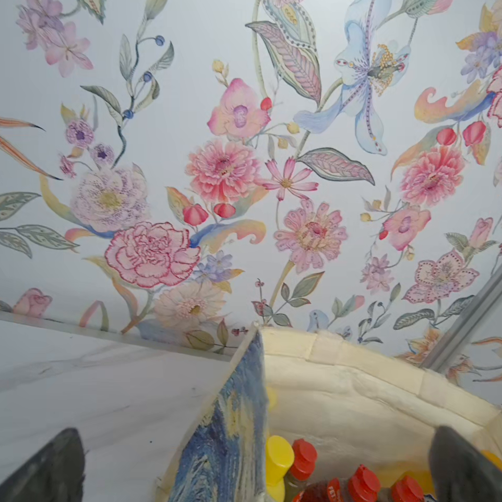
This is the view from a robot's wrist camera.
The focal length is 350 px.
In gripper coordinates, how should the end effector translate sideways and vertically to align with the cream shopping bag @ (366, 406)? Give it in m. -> right 0.129; down 0.260
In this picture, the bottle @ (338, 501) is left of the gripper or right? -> right
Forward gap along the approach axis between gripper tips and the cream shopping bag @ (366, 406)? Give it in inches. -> 9.3
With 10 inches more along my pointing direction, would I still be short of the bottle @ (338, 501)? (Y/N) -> N
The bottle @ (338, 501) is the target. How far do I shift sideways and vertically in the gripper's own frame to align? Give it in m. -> right 0.084; down 0.303
